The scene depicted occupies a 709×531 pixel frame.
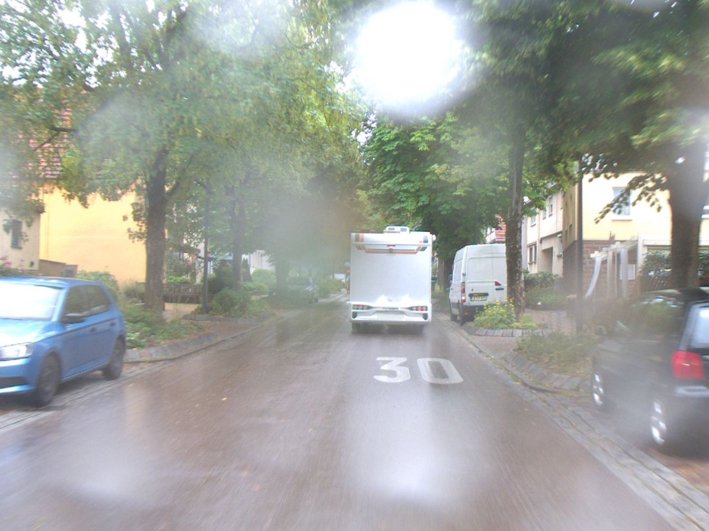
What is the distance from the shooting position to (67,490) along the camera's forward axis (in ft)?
21.2

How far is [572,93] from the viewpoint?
10.3m

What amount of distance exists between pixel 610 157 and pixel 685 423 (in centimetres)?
667

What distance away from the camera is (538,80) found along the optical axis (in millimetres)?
10905

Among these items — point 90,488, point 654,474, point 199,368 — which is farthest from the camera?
point 199,368

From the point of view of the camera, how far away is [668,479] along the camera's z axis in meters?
6.66

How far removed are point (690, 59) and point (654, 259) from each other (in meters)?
13.4

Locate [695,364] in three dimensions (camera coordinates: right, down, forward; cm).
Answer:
(293, 82, 730)

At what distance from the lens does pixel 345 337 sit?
75.1ft

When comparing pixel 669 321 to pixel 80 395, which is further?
pixel 80 395

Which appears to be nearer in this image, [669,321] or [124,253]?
[669,321]

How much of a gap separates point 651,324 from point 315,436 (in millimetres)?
3232

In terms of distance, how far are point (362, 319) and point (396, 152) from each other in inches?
581

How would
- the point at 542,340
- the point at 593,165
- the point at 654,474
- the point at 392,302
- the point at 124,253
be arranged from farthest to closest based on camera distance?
1. the point at 124,253
2. the point at 392,302
3. the point at 542,340
4. the point at 593,165
5. the point at 654,474

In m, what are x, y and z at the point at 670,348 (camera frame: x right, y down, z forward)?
(2.74, 0.69, 7.39)

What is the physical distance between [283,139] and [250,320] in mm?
7776

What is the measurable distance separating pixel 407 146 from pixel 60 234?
18048mm

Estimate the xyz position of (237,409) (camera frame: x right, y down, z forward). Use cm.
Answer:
(-132, 157, 998)

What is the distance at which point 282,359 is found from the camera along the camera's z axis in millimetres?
16030

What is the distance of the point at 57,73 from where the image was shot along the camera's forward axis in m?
18.2

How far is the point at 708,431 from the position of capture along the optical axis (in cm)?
722

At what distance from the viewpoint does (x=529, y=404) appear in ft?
34.1

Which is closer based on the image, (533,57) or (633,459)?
(633,459)
